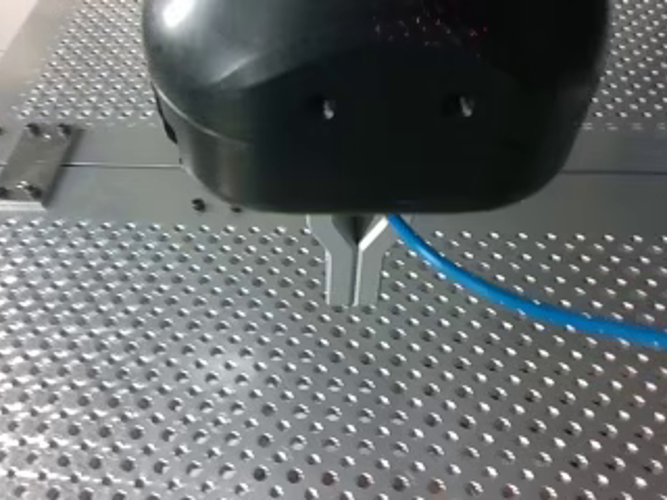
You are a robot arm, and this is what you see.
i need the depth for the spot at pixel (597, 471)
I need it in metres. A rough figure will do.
0.36 metres
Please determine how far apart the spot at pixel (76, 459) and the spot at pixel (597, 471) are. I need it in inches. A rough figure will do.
12 inches
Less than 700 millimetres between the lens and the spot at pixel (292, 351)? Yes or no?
Yes
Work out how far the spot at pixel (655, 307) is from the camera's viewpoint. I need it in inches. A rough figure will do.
17 inches
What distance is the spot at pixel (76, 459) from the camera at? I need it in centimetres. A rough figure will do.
37 centimetres
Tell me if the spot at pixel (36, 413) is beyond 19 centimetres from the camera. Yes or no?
Yes
